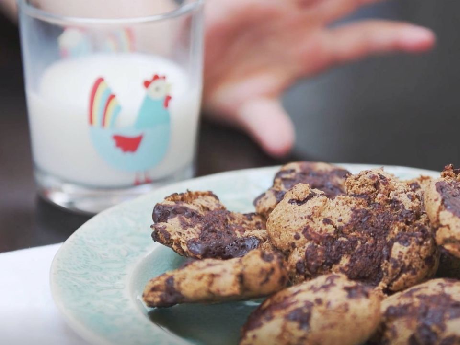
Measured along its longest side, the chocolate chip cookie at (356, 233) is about 6.2 centimeters.
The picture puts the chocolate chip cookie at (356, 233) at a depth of 45.0 centimeters.
